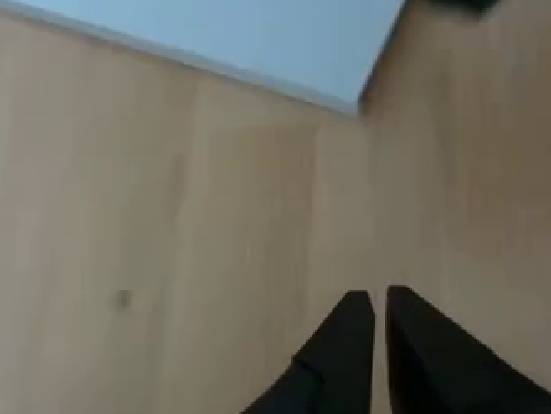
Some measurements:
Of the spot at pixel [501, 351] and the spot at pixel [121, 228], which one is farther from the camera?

I'd go with the spot at pixel [121, 228].

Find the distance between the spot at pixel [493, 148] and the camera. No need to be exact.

About 15cm.

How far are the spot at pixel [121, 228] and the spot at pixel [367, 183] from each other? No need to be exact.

It comes to 8cm.

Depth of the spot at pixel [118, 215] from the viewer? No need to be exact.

Close to 18cm.

